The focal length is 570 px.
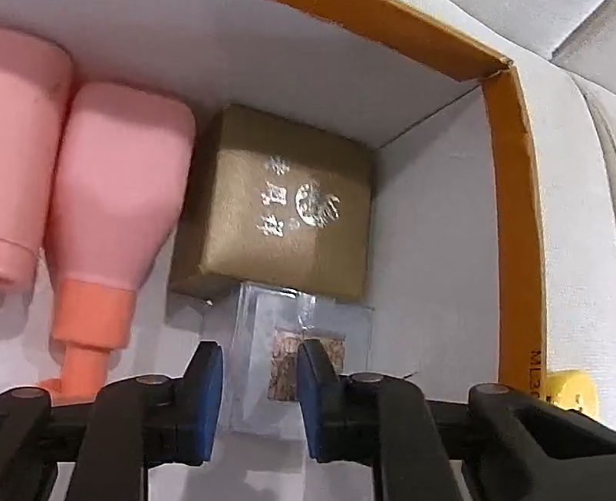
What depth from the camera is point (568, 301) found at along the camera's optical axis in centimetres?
35.9

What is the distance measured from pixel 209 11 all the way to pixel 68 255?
8.0 cm

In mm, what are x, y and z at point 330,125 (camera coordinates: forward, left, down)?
(186, -7, -41)

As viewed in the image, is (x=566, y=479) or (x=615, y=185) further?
(x=615, y=185)

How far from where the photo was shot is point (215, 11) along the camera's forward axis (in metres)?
0.135

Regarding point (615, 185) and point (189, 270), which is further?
point (615, 185)

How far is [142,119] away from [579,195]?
13.69 inches

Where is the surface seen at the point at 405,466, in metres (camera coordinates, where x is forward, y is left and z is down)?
(0.075, -0.014, 0.030)

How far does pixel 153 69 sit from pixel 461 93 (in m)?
0.092

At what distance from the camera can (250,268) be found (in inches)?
6.75

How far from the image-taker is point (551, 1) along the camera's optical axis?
15.24 inches

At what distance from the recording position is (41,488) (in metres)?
0.078

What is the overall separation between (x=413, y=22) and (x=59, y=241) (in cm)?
11.5

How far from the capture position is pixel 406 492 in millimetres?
69

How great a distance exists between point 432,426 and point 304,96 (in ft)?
0.376

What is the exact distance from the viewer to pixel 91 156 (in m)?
0.152

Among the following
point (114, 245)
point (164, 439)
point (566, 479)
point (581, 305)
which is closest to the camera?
point (566, 479)

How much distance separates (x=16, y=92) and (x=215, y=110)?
0.216ft

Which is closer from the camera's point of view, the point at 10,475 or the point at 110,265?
the point at 10,475

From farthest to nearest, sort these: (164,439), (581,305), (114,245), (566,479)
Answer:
(581,305) → (114,245) → (164,439) → (566,479)

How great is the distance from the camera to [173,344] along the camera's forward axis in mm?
194

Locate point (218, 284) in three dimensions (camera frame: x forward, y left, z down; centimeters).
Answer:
(17.9, 2.8, 1.1)

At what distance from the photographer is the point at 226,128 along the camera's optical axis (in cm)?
17.4
